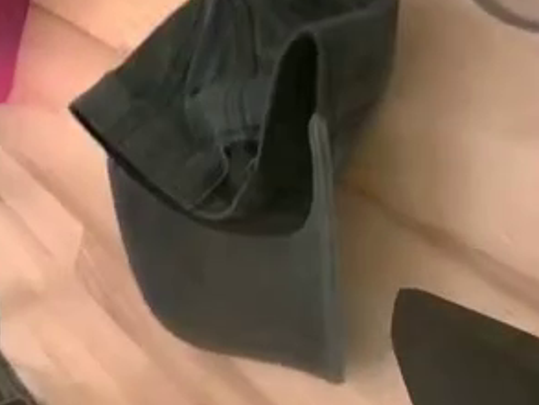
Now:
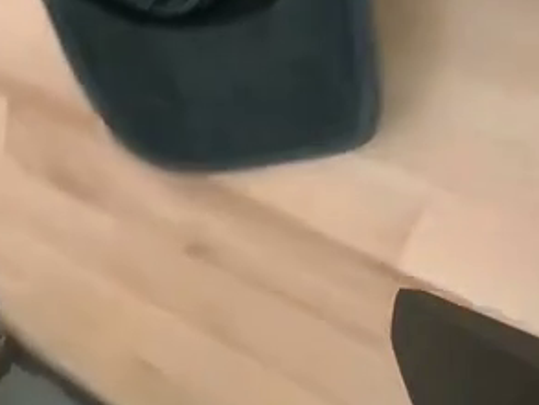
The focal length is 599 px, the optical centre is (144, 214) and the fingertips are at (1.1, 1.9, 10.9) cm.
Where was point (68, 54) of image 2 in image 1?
[120, 224]
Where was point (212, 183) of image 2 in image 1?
[227, 360]
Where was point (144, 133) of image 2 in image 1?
[170, 303]
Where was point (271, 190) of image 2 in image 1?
[271, 386]
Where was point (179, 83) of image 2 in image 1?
[206, 272]
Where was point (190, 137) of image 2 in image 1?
[203, 316]
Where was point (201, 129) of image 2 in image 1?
[214, 313]
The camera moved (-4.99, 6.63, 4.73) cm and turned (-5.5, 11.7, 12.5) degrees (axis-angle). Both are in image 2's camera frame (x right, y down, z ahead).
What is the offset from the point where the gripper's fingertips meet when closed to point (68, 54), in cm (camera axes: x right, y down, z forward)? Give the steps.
Match in image 1: (120, 224)
Lens distortion: small
With the camera's turn undone = (120, 224) rotated by (5.5, -11.7, -12.5) degrees = (-8, 185)
Disparity in y = 185 − 54 = 131 px
Pixels from centre = 185 − 214 = -29 px
Depth = (focal length × move down − pixels from centre × move ahead) / disparity = (599 × 6.63 − (-29) × 4.73) / 131 = (3971.37 − (-137.17)) / 131 = 4108.54 / 131 = 31.4 cm
Right of the camera = (x − centre x) × depth / focal length = (68 − 144) × 31.4 / 599 = -4.0 cm
Down from the camera = (y − centre y) × depth / focal length = (54 − 214) × 31.4 / 599 = -8.4 cm
Offset = (right, down, depth) − fingertips = (-4.0, -8.4, 31.4) − (1.1, 1.9, 10.9) = (-5.1, -10.3, 20.5) cm
Between the fingers? no
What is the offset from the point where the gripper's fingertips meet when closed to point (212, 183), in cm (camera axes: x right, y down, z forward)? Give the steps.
Match in image 1: (227, 360)
Lens distortion: small
With the camera's turn undone = (227, 360) rotated by (5.5, -11.7, -12.5) degrees = (127, 292)
Disparity in y = 292 − 183 = 109 px
Pixels from centre = 292 − 214 = 78 px
Depth = (focal length × move down − pixels from centre × move ahead) / disparity = (599 × 6.63 − 78 × 4.73) / 109 = (3971.37 − 368.94) / 109 = 3602.43 / 109 = 33.0 cm
Right of the camera = (x − centre x) × depth / focal length = (212 − 144) × 33.0 / 599 = 3.7 cm
Down from the camera = (y − centre y) × depth / focal length = (183 − 214) × 33.0 / 599 = -1.7 cm
Offset = (right, down, depth) − fingertips = (3.7, -1.7, 33.0) − (1.1, 1.9, 10.9) = (2.6, -3.6, 22.1) cm
Between the fingers? no
